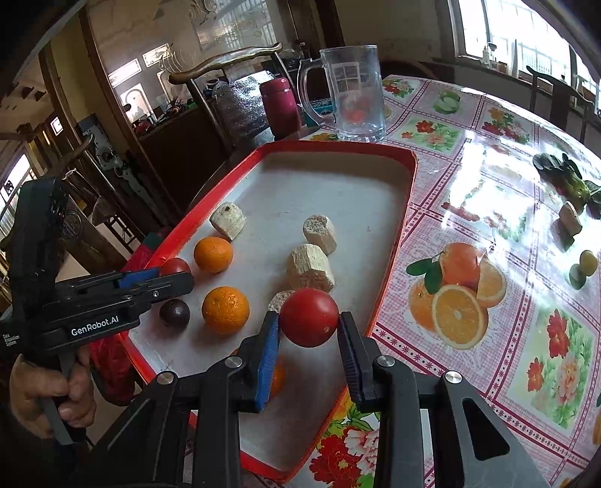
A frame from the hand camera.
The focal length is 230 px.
the spot at [231, 241] vs the spot at [296, 139] nearer camera = the spot at [231, 241]
the spot at [270, 402] vs the spot at [242, 268] nearer camera = the spot at [270, 402]
the spot at [470, 100] vs the spot at [343, 427] nearer camera = the spot at [343, 427]
Euclidean the spot at [231, 241]–the spot at [296, 139] = 25cm
sensor-to-spot at [419, 173] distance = 23cm
real distance the spot at [270, 402] to the spot at [343, 427] = 5cm
the spot at [242, 268] distance from the spot at [419, 173] = 22cm
